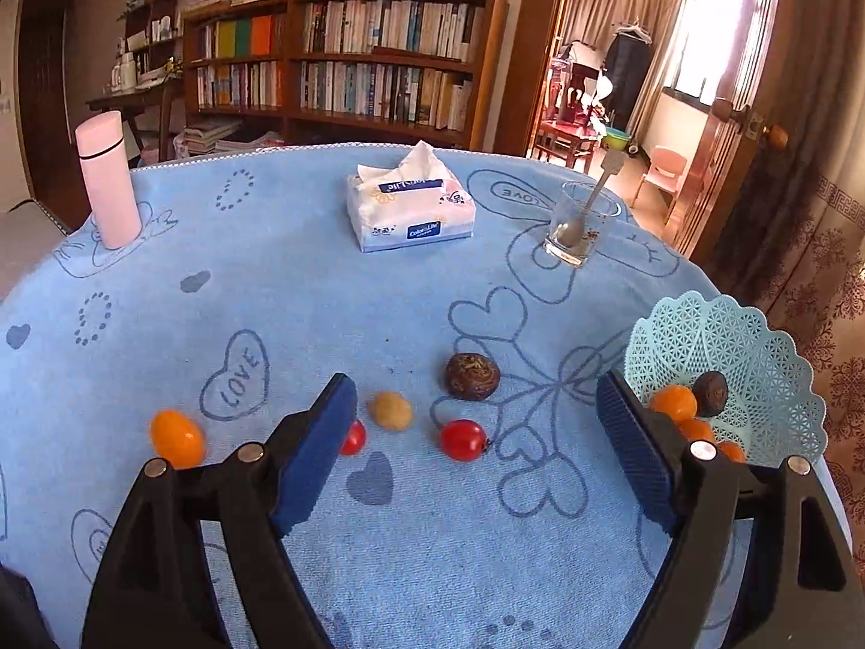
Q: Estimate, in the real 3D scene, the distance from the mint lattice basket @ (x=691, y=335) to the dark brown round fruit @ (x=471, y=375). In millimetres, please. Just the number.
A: 215
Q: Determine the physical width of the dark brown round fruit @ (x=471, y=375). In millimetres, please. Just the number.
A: 39
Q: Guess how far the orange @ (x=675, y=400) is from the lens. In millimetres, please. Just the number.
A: 243
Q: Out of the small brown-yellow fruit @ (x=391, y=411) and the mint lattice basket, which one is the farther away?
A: mint lattice basket
